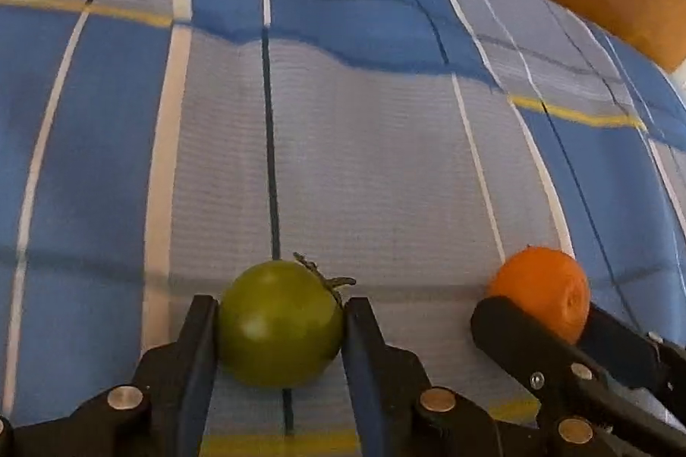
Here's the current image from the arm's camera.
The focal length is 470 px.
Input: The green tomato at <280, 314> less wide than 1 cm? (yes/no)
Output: No
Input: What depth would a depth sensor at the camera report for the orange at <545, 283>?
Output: About 13.2 cm
